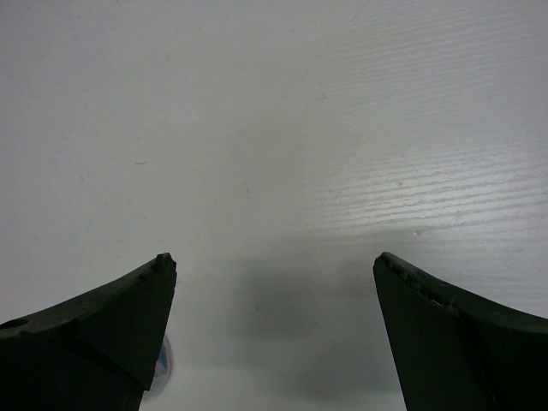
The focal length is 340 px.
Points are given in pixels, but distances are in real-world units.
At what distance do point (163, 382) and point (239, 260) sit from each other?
10.8cm

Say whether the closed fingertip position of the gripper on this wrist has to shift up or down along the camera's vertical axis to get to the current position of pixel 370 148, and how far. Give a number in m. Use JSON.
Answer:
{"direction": "up", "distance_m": 0.060}

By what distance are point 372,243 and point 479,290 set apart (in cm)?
6.3

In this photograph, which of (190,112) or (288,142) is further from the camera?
(190,112)

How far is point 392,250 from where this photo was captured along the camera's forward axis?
201 mm

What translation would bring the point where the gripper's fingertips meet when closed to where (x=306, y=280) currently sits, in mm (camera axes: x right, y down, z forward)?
(20, 23, 67)

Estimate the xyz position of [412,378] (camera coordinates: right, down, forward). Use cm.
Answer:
(4.3, 5.5, 10.7)

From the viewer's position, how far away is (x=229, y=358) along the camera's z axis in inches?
9.02

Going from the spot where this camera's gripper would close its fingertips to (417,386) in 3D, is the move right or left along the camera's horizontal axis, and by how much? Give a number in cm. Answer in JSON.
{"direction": "right", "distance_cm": 4.5}

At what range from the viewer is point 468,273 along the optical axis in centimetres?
18.8

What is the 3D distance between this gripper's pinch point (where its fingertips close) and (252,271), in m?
0.083

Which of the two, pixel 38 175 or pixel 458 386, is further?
pixel 38 175

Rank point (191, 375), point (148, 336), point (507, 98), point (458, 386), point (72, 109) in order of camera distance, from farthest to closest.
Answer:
point (72, 109) → point (191, 375) → point (507, 98) → point (148, 336) → point (458, 386)

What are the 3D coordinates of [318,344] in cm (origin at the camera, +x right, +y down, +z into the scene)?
(2.6, 8.6, 21.1)

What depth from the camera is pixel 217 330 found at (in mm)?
233

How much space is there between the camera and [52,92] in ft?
0.981

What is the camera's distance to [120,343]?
0.314 feet

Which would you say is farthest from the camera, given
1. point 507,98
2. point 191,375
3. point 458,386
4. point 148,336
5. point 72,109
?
point 72,109

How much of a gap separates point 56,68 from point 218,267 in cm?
23.8

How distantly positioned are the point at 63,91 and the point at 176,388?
0.874 ft

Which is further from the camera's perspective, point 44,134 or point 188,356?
point 44,134

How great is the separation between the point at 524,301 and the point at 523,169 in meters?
0.072

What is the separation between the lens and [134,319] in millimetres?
105

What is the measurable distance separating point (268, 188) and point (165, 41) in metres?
0.149

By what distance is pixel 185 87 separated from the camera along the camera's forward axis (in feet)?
0.836

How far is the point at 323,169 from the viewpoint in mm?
218

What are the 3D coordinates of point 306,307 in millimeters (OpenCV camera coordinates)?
(18, 64, 215)
